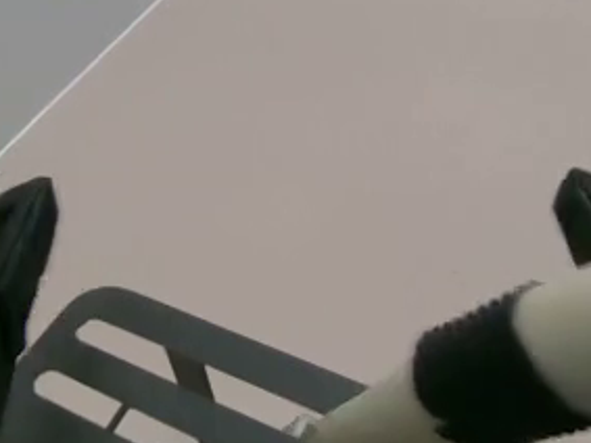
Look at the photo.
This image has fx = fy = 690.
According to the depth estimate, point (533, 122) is 56.9 cm from the camera.
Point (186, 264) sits 51.6 cm from the camera.
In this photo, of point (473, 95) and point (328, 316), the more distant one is point (473, 95).
